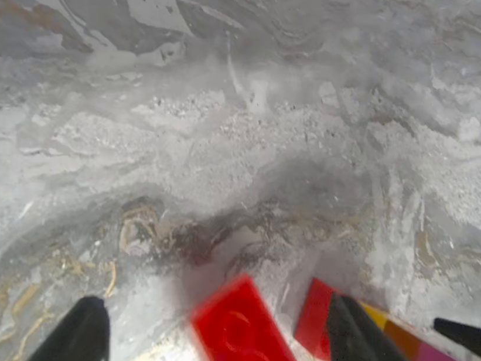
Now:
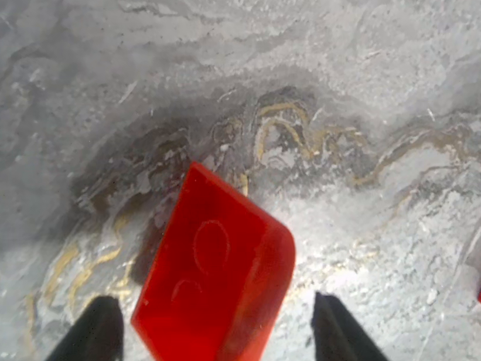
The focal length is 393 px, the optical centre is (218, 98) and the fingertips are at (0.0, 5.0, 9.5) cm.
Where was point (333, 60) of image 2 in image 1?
[173, 175]
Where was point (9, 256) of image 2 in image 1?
out of view
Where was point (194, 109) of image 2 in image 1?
[74, 218]
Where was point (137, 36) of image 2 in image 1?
[33, 171]
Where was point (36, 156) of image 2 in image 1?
out of view
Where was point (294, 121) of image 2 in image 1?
[148, 220]
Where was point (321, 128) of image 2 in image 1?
[168, 223]
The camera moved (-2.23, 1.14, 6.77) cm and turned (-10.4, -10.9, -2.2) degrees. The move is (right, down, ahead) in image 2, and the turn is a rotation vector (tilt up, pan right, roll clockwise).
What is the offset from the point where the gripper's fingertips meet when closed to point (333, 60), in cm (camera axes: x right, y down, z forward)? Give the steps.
In image 1: (173, 175)
Lens distortion: small
With the camera's turn undone = (173, 175) rotated by (10.4, 10.9, 2.2) degrees = (247, 102)
Disparity in x = 247 - 333 = -86 px
Pixels from centre = 247 - 218 = 29 px
Depth = (focal length * move right - pixels from centre * move ahead) / disparity = (393 * (-2.23) - 29 * 6.77) / (-86) = (-876.39 - 196.33) / (-86) = -1072.72 / (-86) = 12.5 cm
Right of the camera = (x - centre x) * depth / focal length = (333 - 218) * 12.5 / 393 = 3.7 cm
Down from the camera = (y - centre y) * depth / focal length = (60 - 98) * 12.5 / 393 = -1.2 cm
From the fingertips = (right, down, depth) - fingertips = (3.7, -1.2, 12.5) - (0.0, 5.0, 9.5) = (3.7, -6.2, 3.0) cm
Between the fingers? no
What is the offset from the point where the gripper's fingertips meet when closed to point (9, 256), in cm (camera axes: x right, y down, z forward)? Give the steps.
In image 1: out of view, so can't triangulate
Depth by eye ≈ 11.2 cm
Right of the camera ≈ -6.0 cm
Down from the camera ≈ 4.2 cm
From the fingertips = (right, down, depth) - fingertips = (-6.0, 4.2, 11.2) - (0.0, 5.0, 9.5) = (-6.0, -0.8, 1.7) cm
Between the fingers? no
